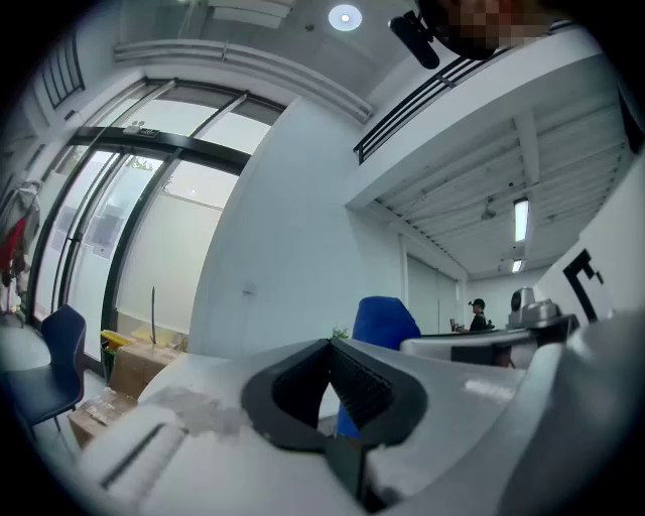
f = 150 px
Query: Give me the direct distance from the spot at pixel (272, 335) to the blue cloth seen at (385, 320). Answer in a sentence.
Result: Measured point to point, the spot at pixel (272, 335) and the blue cloth seen at (385, 320) are 113.3 cm apart.
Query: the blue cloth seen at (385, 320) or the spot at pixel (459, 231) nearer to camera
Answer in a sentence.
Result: For the blue cloth seen at (385, 320) versus the spot at pixel (459, 231), closer to the camera is the blue cloth seen at (385, 320).
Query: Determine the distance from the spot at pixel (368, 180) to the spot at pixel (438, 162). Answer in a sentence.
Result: In the real scene, the spot at pixel (368, 180) and the spot at pixel (438, 162) are separated by 78.4 cm, point to point.
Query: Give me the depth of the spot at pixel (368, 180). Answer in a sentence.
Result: Relative to the camera, the spot at pixel (368, 180) sits at a depth of 142.4 cm.
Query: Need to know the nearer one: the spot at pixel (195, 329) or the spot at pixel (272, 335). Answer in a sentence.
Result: Of the spot at pixel (272, 335) and the spot at pixel (195, 329), the one nearer the lens is the spot at pixel (195, 329).
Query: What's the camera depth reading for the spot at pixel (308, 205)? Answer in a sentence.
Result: The spot at pixel (308, 205) appears at a camera distance of 145.5 cm.
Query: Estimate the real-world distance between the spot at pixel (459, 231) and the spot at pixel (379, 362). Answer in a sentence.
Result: The estimated distance from the spot at pixel (379, 362) to the spot at pixel (459, 231) is 305.7 cm.
